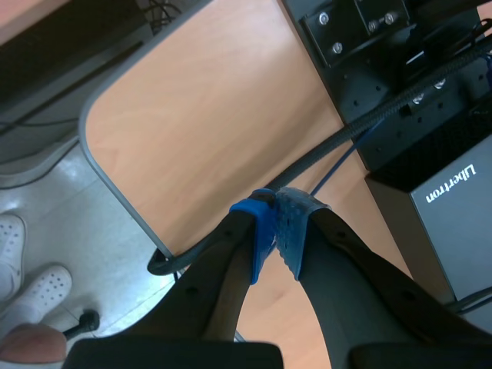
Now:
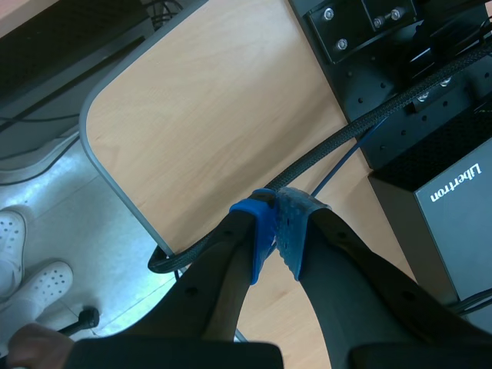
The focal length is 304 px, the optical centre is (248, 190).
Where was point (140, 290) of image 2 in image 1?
[140, 293]
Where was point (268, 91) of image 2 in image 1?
[265, 95]
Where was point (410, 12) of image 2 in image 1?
[403, 16]
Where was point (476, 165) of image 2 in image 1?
[470, 166]
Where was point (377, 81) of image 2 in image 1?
[373, 84]
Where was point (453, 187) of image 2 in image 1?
[448, 188]
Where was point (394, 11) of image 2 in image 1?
[388, 16]
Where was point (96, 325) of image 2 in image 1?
[96, 328]
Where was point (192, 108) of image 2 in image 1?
[190, 112]
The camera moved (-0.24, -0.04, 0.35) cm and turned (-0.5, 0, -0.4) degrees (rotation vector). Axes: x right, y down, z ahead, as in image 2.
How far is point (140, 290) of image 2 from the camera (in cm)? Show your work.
In image 1: (140, 293)
Lens distortion: small
Corrected for the turn = (140, 293) rotated by (0.5, 0, 0.4) degrees = (140, 289)
Parallax in y = 289 - 290 = -1 px, too small to triangulate
Depth ~ 111.9 cm
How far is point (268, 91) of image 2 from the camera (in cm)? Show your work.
In image 1: (265, 95)
Lens distortion: small
Corrected for the turn = (265, 95) rotated by (0.5, 0, 0.4) degrees = (266, 92)
Parallax in x = 266 - 268 = -2 px, too small to triangulate
Depth ~ 30.6 cm
